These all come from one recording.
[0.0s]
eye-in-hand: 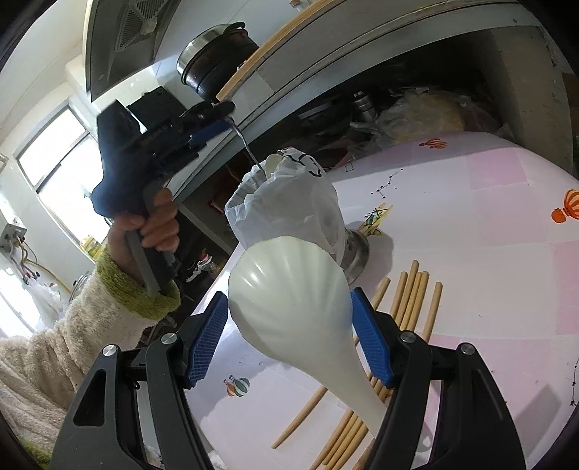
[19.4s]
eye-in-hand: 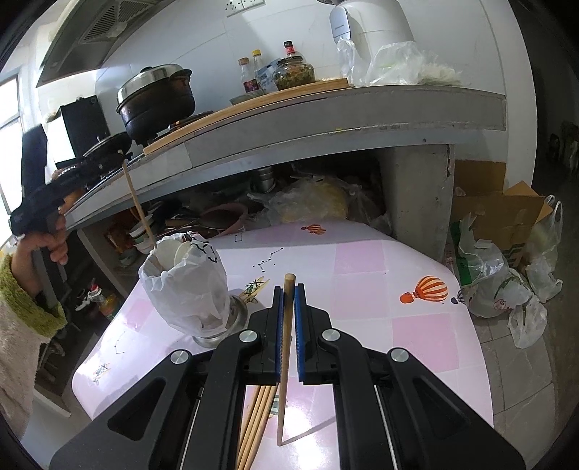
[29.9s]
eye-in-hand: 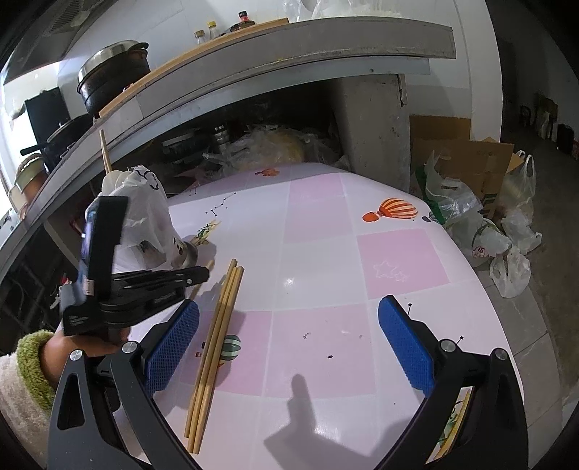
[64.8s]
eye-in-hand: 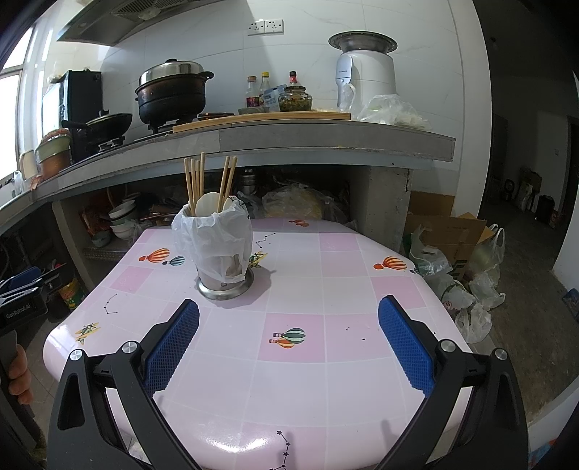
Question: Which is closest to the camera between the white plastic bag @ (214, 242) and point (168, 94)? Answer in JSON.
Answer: {"answer": "white plastic bag @ (214, 242)"}

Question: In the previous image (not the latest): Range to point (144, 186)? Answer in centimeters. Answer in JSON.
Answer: {"answer_cm": 22.6}

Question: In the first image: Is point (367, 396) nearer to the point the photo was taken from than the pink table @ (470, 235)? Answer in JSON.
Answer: {"answer": true}

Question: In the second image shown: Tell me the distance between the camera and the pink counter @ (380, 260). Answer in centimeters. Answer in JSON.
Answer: {"answer_cm": 39.1}

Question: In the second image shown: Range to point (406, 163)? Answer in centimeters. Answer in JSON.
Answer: {"answer_cm": 35.7}

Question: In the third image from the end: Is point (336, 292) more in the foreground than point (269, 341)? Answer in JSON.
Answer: {"answer": false}

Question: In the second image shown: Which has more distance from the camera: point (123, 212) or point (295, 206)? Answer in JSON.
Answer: {"answer": "point (123, 212)"}

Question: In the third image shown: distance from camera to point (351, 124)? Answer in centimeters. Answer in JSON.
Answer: {"answer_cm": 37.8}

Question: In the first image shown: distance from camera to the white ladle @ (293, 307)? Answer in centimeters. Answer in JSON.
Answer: {"answer_cm": 10.8}

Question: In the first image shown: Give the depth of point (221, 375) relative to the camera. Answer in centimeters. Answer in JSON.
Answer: {"answer_cm": 30.0}

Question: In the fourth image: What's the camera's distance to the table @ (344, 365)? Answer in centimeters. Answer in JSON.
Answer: {"answer_cm": 27.0}

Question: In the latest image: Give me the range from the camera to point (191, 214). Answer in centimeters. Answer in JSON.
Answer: {"answer_cm": 37.3}

